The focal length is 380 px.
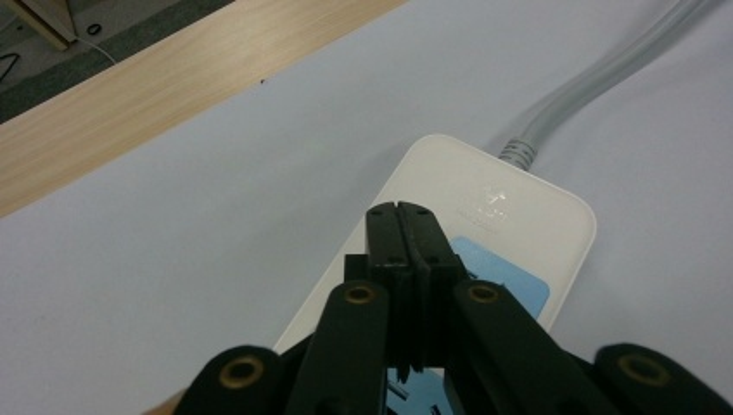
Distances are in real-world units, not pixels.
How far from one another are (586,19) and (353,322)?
20.8 cm

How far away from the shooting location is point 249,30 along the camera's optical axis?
255mm

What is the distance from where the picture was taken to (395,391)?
0.11 meters

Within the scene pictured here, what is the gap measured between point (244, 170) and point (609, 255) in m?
0.17

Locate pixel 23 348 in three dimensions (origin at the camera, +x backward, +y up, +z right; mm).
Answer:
(-168, -64, -154)

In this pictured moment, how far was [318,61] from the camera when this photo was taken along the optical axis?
20.6cm

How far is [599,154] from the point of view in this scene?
0.533 ft

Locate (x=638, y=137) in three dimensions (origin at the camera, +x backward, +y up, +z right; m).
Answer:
(-0.163, 0.031, 0.121)

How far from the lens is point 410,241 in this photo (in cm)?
8.9

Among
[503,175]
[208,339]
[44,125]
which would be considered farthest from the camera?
[44,125]

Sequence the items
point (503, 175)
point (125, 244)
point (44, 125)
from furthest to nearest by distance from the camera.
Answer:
1. point (44, 125)
2. point (125, 244)
3. point (503, 175)

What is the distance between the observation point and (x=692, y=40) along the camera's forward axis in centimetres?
17.8

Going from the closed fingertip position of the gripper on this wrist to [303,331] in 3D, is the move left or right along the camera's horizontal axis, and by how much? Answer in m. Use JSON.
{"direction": "left", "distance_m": 0.030}

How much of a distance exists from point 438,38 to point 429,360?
0.17 meters

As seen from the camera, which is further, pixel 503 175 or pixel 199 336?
pixel 199 336

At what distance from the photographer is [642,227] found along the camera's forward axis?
0.15 metres

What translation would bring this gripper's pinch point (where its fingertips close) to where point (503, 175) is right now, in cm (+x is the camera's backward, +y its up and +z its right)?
(-2.1, 1.8, 3.9)

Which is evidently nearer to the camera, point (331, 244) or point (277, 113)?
point (331, 244)

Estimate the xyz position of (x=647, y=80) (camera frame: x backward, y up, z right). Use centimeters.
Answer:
(-17.3, 5.9, 13.2)

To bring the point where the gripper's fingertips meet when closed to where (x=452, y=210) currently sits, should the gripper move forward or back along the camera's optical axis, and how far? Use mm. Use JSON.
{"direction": "forward", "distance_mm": 19}

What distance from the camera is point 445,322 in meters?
0.08

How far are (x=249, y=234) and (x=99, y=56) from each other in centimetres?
157.2

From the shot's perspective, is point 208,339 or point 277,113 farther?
point 277,113

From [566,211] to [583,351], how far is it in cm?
5.4

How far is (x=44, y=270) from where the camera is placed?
7.14 inches

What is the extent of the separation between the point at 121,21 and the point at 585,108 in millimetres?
1710

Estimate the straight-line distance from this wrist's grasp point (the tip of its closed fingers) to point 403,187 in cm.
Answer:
2.9
